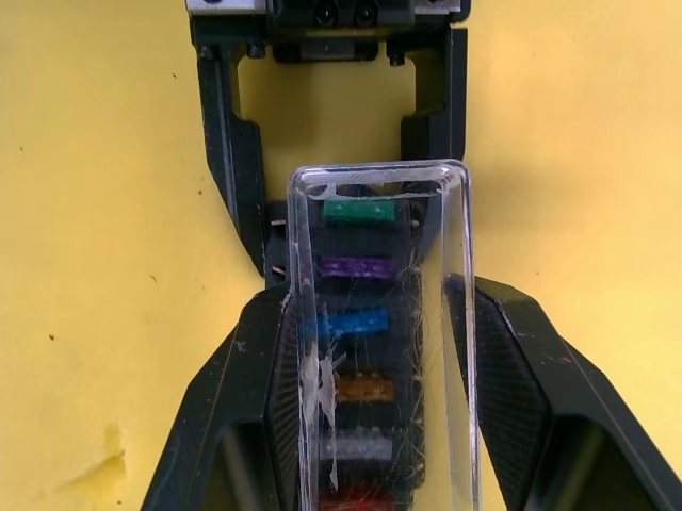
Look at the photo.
> Tell me the distance from the viewpoint to point (489, 425). (Unit: inches) Leave out the unit.
3.0
> Next, the distance between point (269, 309) and point (93, 361). (Unit: inches) Leave out the unit.
3.8
> what's the real distance point (66, 329) to point (411, 431)
(Unit: inches) Leave out the unit.
4.7
> Could you estimate how far point (309, 230) is from the camera (inches)? Leave out the unit.
4.1
> How far does point (93, 361) lie from the point of view of this shot (inches)? Leave out the unit.
5.5
> How far is point (257, 357) located from point (489, 425) (inches)? Leave out the unit.
1.8
